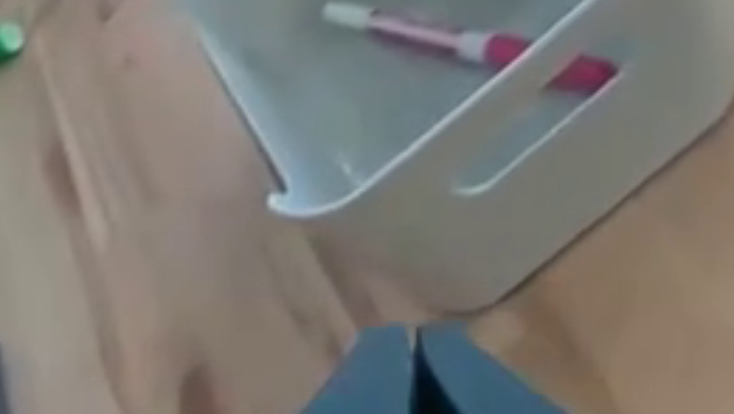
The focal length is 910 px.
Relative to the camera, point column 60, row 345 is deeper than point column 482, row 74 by 2.2 in.
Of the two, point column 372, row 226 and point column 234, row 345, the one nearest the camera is point column 372, row 226.
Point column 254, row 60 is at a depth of 15.1 in.
